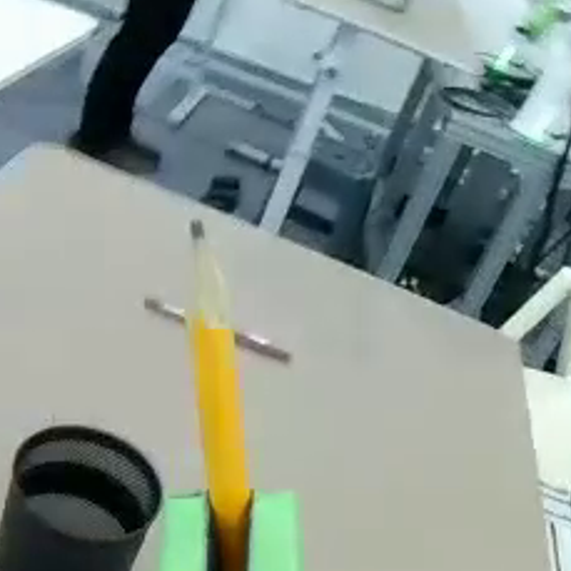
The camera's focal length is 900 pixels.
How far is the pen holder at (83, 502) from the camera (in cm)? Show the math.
True size ≈ 7.2 cm
Opposite edges: (4, 510), (129, 565)
Size in pixels = sqrt((129 - 4)^2 + (565 - 510)^2) = 137 px
Distance from the camera = focal length * true size / size in pixels = 900 * 7.2 / 137 = 47.3 cm
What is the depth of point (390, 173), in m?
3.085
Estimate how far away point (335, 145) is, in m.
3.598
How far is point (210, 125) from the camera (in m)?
3.849
